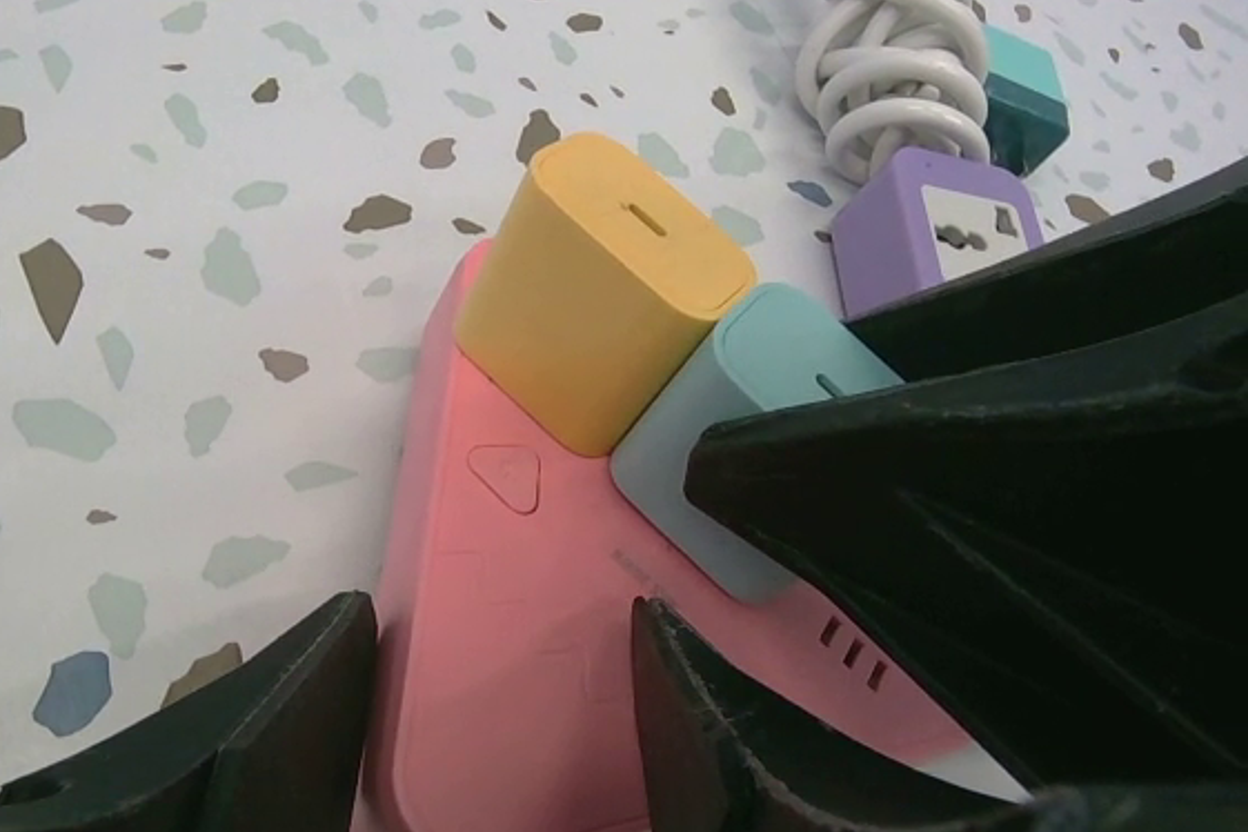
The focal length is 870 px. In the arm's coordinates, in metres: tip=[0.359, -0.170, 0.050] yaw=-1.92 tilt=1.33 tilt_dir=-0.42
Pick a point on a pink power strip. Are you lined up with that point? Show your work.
Pink power strip: pixel (503, 753)
Where the gripper would land, going straight down: (502, 615)
Gap right in the image ≈ -0.001 m
Gap up in the image ≈ -0.024 m
Image right, in the arm's axes = (cos(yaw), sin(yaw)) = (cos(-1.92), sin(-1.92)) = (-0.342, -0.940)
Image up, in the arm's axes = (-sin(yaw), cos(yaw)) = (0.940, -0.342)
Move = gap right × image right + gap up × image up = -0.001 × (-0.342, -0.940) + (-0.024) × (0.940, -0.342) = (-0.022, 0.009) m
New position = tip + move = (0.359, -0.170) + (-0.022, 0.009) = (0.337, -0.161) m
Length of the move = √((-0.022)² + 0.009²) = 0.024 m
Lined up (within 0.02 m)? 0.024 ≥ 0.02, so no
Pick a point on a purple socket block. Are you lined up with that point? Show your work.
Purple socket block: pixel (888, 254)
Where the gripper would land, going straight down: (502, 615)
Gap right in the image ≈ 0.111 m
Gap up in the image ≈ 0.117 m
Image right, in the arm's axes = (cos(yaw), sin(yaw)) = (cos(-1.92), sin(-1.92)) = (-0.342, -0.940)
Image up, in the arm's axes = (-sin(yaw), cos(yaw)) = (0.940, -0.342)
Move = gap right × image right + gap up × image up = 0.111 × (-0.342, -0.940) + 0.117 × (0.940, -0.342) = (0.072, -0.144) m
New position = tip + move = (0.359, -0.170) + (0.072, -0.144) = (0.431, -0.314) m
Length of the move = √(0.072² + (-0.144)²) = 0.161 m
Lined up (within 0.02 m)? 0.161 ≥ 0.02, so no
